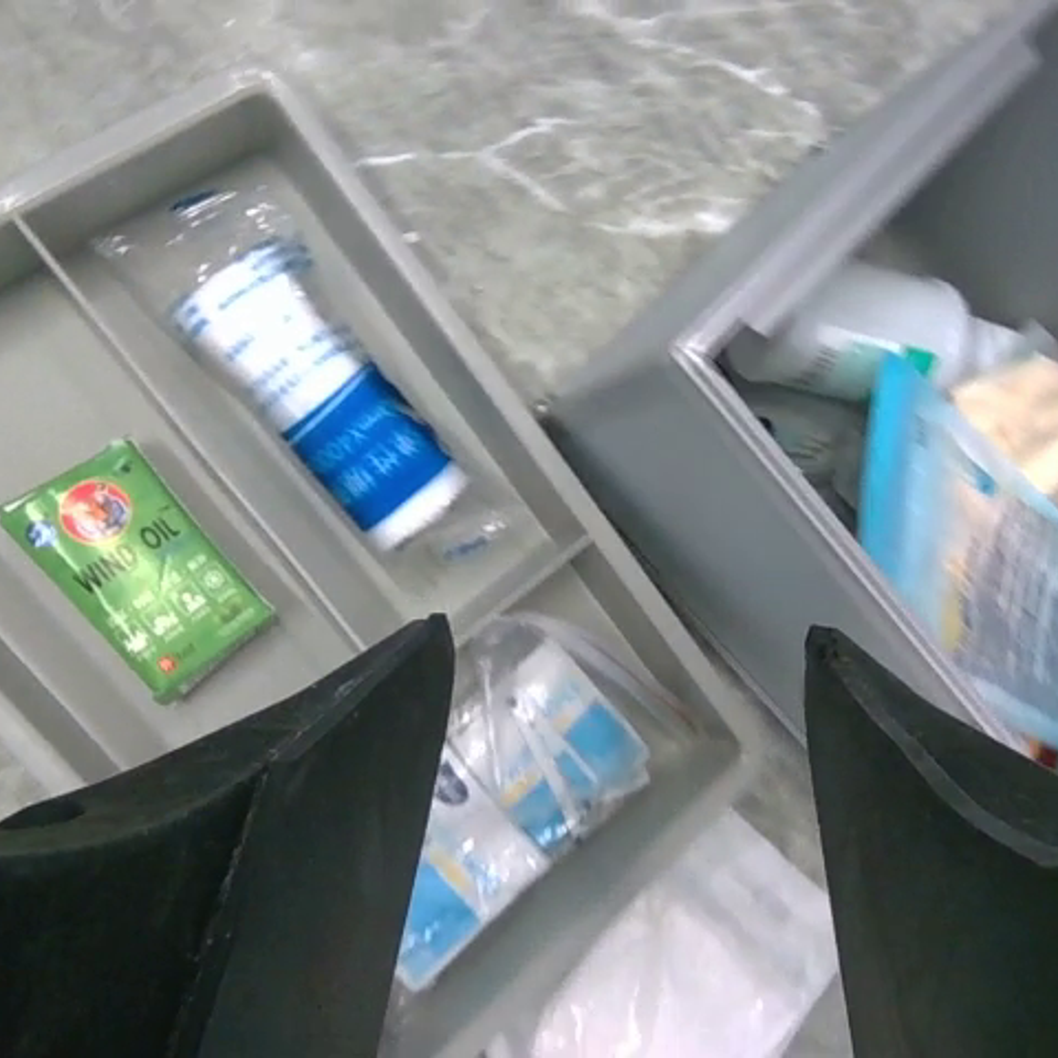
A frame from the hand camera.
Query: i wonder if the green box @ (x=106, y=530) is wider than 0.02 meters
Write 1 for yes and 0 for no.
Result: 1
